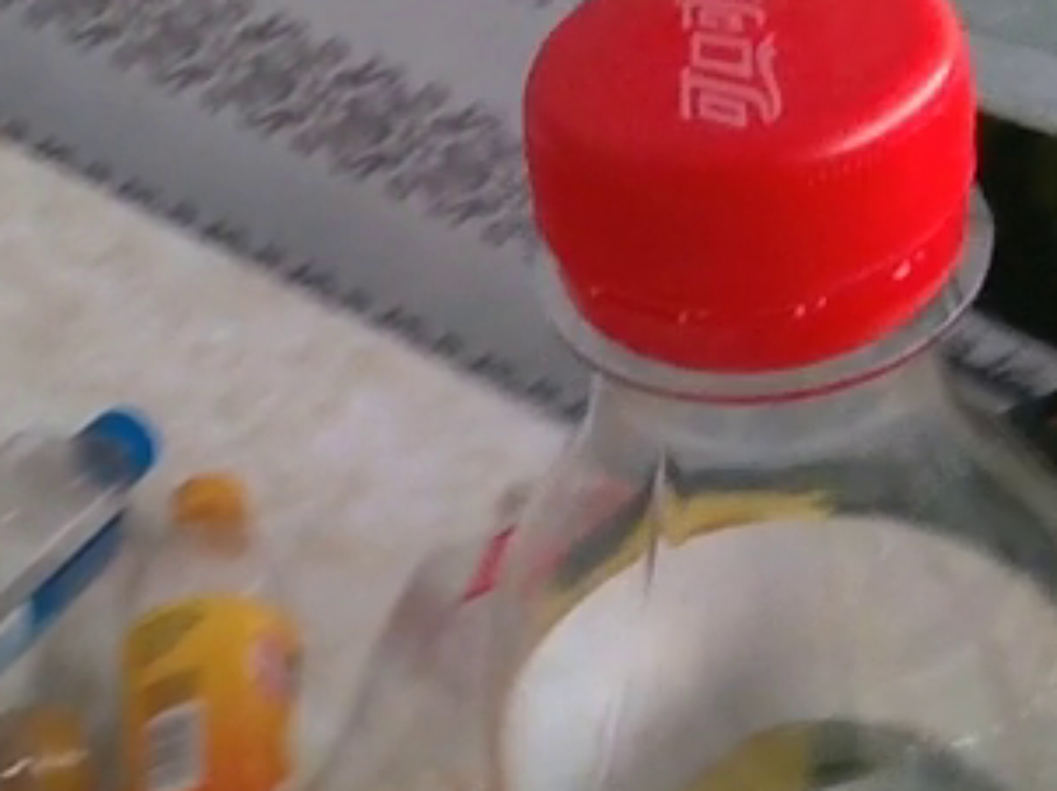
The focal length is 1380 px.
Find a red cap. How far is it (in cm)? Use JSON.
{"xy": [750, 138], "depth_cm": 8.8}
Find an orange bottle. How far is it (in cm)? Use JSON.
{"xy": [201, 768], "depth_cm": 41.2}
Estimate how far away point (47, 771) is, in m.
0.421
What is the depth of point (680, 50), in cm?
9.5
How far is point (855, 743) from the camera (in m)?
0.126
